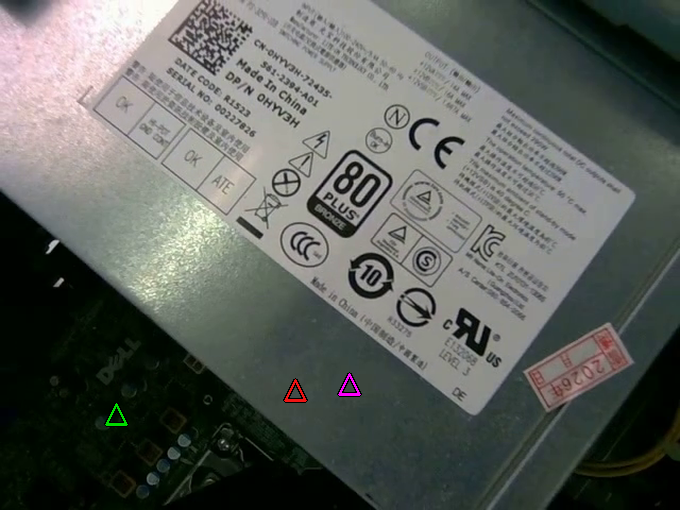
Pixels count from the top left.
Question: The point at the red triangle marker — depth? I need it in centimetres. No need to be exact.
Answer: About 6 cm

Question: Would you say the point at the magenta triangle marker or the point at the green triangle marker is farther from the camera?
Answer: The point at the green triangle marker

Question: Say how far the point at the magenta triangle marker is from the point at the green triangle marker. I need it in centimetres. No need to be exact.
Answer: About 19 cm

